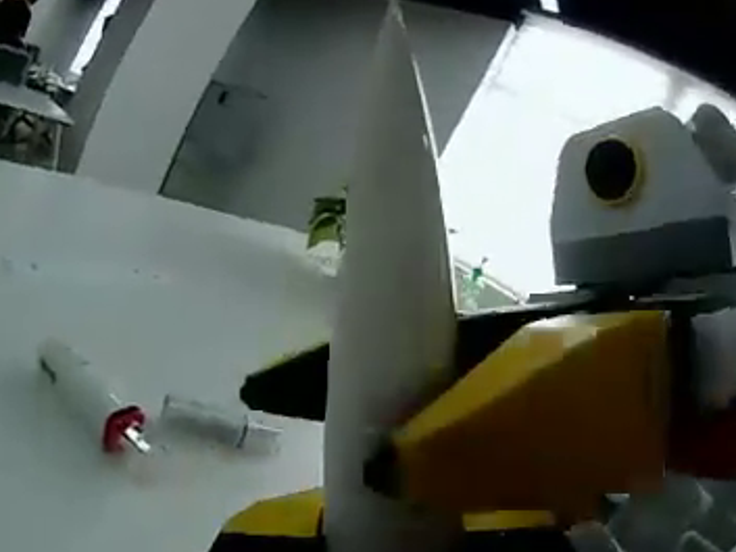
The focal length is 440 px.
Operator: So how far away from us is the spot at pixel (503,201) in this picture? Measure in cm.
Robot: Its depth is about 250.2 centimetres.
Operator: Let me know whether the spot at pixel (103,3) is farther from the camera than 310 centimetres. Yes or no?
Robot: Yes
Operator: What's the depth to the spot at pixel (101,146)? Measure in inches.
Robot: Approximately 92.4 inches.
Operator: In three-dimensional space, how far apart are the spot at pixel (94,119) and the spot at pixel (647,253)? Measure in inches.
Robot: 114.5 inches or so.
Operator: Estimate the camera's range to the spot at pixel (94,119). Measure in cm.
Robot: The camera is 221.4 centimetres from the spot at pixel (94,119).
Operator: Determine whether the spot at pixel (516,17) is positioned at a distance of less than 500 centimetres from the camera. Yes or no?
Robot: Yes
